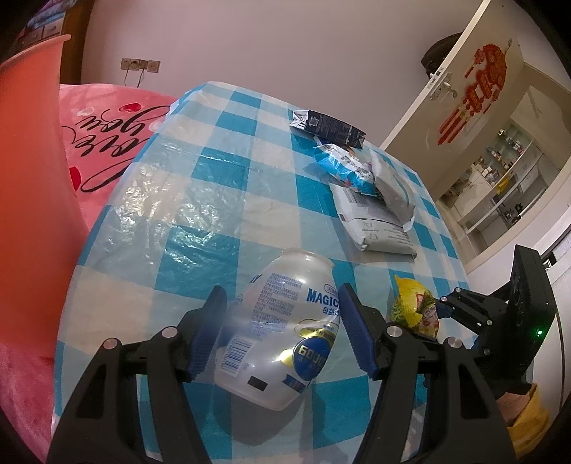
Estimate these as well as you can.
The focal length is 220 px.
quick q: the spot at pixel (124, 89) farther from cam than the spot at pixel (453, 194)? (yes/no) -> no
Work out how far the spot at pixel (391, 86) is from the camera's viewpoint. -> roughly 42 inches
Under 16 inches from the camera, the spot at pixel (203, 174)? (yes/no) -> yes
Nearer to camera: the spot at pixel (309, 288), or the spot at pixel (310, 90)? -> the spot at pixel (309, 288)
